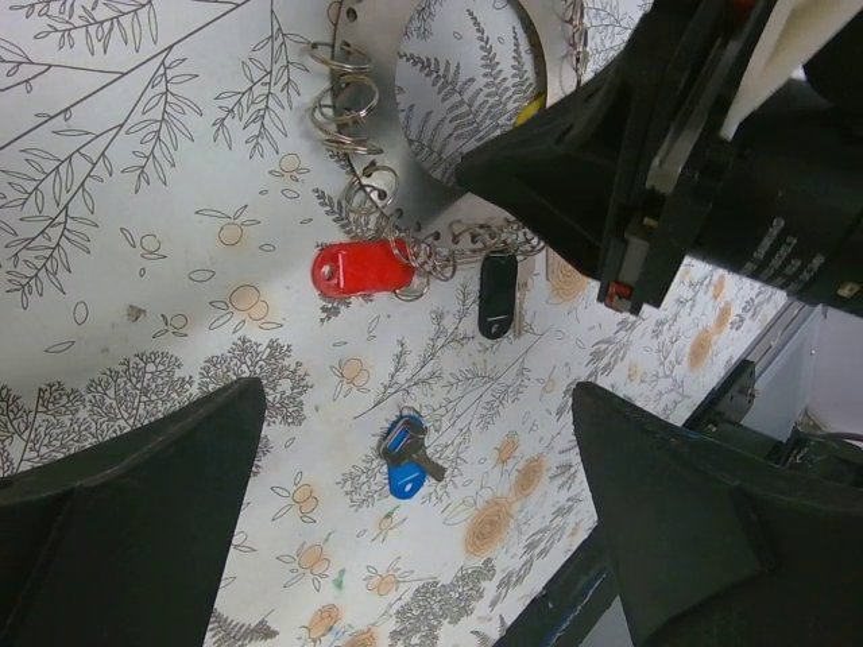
To back off from the black tag located at (x=499, y=275), should the gripper head left or right in the camera's view? left
Turn the picture a full 360 degrees. Is the black tag located at (x=499, y=275) now to the left or right of the red key located at (x=348, y=270)? right
